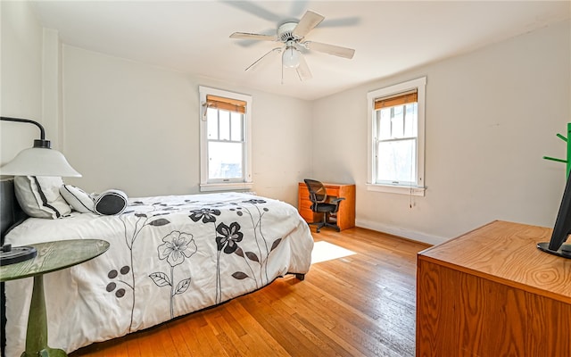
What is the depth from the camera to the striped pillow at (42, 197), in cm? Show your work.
Edges: (14, 177), (71, 213)
Physical size parallel to the image plane ≈ 44.2 cm
Size in the image = √((71 - 14)² + (213 - 177)²) = 67 px
Focal length ≈ 240 px
Depth = focal length × physical size / size in the image = 240 × 44.2 / 67 = 158.3 cm
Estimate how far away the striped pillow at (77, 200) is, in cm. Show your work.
Edges: (60, 188), (94, 210)
Physical size parallel to the image plane ≈ 30.9 cm
Size in the image = √((94 - 60)² + (210 - 188)²) = 40 px
Depth = focal length × physical size / size in the image = 240 × 30.9 / 40 = 185.4 cm
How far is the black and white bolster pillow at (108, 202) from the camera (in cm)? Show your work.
Edges: (94, 202), (127, 202)
Physical size parallel to the image plane ≈ 24.5 cm
Size in the image = 127 - 94 = 33 px
Depth = focal length × physical size / size in the image = 240 × 24.5 / 33 = 178.2 cm
